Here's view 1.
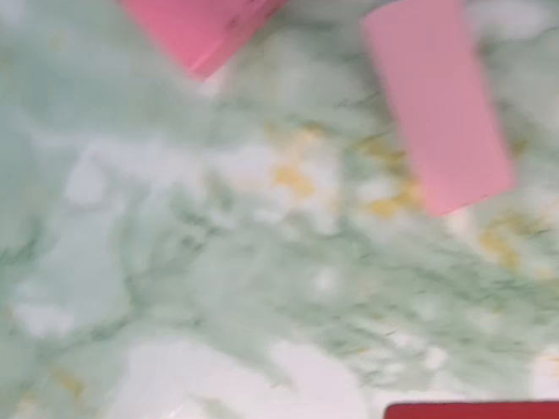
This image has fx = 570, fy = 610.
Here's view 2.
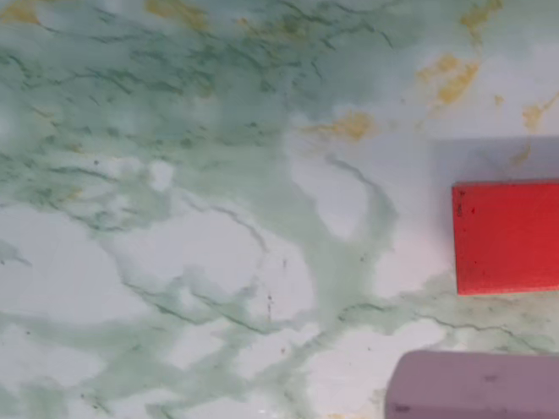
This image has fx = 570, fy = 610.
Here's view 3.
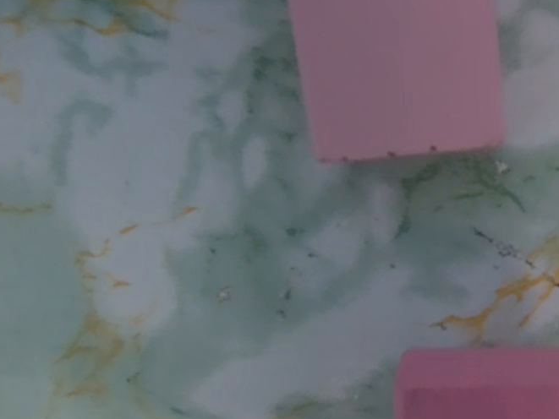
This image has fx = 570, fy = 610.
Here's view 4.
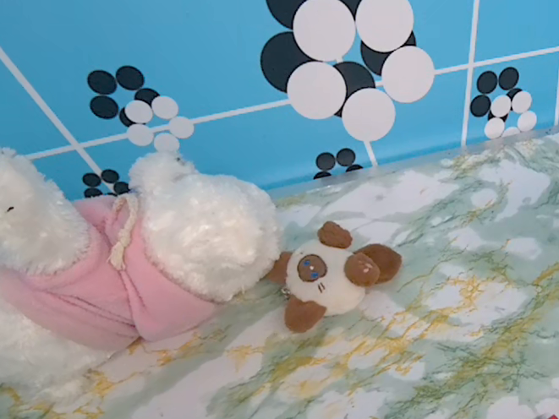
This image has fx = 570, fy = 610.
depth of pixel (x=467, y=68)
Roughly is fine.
approx. 0.60m
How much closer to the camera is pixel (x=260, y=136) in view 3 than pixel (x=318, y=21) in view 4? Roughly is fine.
0.45m
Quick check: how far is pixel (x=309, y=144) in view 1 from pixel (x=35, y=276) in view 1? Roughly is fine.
approx. 0.09m
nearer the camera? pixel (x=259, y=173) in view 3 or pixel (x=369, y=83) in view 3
pixel (x=369, y=83) in view 3
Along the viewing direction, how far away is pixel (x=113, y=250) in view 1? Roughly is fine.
approx. 0.20m
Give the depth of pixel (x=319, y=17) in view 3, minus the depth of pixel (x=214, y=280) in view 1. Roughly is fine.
-0.11m
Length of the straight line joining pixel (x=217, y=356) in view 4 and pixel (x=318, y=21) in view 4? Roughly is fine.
approx. 0.29m
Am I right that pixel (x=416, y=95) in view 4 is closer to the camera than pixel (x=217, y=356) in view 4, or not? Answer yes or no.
no
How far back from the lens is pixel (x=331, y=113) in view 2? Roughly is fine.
approx. 0.18m
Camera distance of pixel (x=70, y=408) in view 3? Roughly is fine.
approx. 0.13m
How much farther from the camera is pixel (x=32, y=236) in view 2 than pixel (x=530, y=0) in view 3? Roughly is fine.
0.11m
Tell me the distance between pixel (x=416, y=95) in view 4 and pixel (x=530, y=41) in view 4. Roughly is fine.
approx. 0.14m
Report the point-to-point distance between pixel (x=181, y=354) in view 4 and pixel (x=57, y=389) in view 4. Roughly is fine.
approx. 0.08m
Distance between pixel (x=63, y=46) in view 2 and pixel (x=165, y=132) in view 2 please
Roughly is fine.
approx. 0.03m
